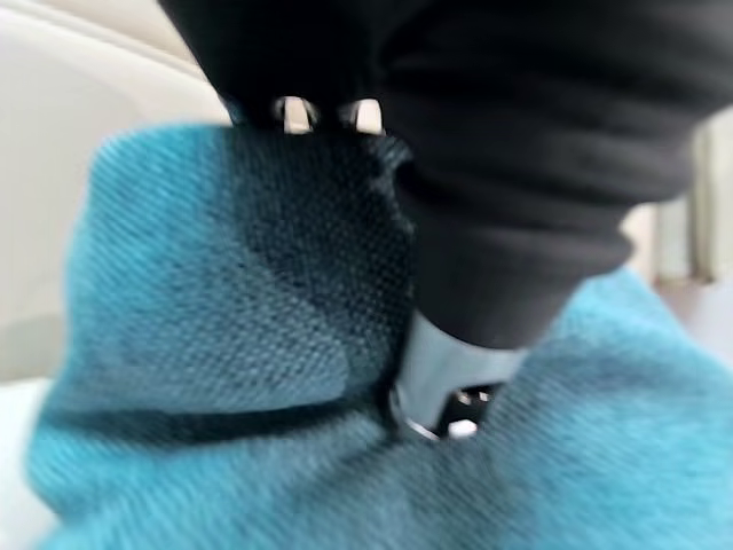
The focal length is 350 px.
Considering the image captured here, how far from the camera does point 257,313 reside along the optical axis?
0.238 feet

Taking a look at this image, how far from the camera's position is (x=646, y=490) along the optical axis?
85 mm

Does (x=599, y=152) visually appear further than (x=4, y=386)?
No

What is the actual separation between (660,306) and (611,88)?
94 mm

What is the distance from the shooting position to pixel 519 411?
0.288ft

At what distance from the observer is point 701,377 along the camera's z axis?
9.5 centimetres

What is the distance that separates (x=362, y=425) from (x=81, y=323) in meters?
0.070

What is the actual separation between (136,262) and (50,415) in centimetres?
5.1

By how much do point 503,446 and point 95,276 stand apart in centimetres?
10.4

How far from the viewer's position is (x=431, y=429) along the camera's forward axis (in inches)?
3.32

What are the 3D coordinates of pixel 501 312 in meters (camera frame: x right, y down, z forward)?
(0.024, 0.005, 0.068)

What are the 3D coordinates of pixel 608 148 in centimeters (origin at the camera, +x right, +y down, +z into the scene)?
(3.3, -1.9, 4.9)

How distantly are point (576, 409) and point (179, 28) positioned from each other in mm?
119

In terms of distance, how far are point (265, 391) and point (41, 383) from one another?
0.397ft

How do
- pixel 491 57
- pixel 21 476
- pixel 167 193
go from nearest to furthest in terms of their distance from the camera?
pixel 491 57 < pixel 167 193 < pixel 21 476

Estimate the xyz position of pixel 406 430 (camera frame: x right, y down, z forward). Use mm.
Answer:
(7, 36, 87)

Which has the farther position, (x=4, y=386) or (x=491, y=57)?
(x=4, y=386)

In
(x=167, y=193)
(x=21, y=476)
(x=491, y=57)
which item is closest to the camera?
(x=491, y=57)

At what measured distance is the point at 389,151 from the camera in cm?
7.8

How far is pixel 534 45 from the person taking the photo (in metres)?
0.043

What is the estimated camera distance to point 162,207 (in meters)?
0.077

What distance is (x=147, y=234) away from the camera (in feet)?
0.252

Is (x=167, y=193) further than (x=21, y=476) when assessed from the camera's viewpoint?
No
